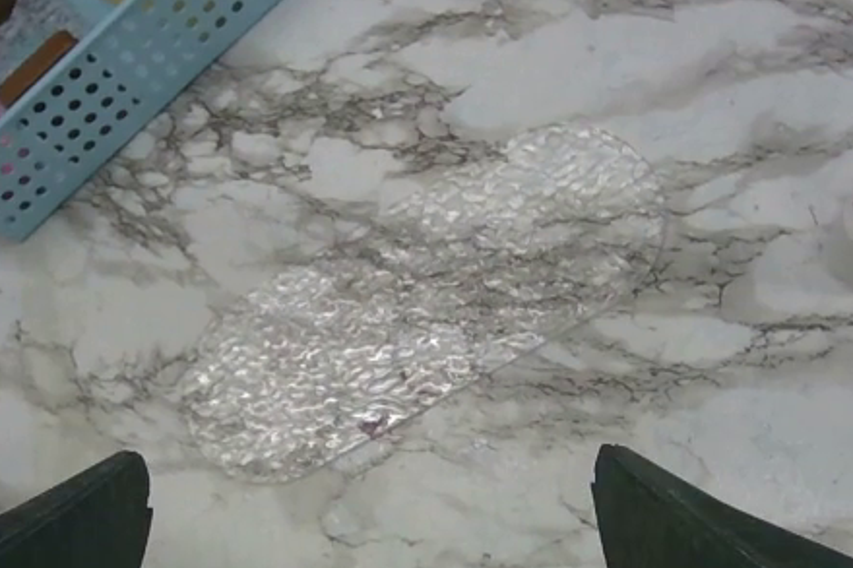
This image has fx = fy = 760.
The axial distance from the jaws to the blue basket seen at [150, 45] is 378 millimetres.
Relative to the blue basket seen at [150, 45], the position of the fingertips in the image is lower.
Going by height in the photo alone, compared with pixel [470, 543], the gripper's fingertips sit higher.
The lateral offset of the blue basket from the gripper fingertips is 148 millimetres left.
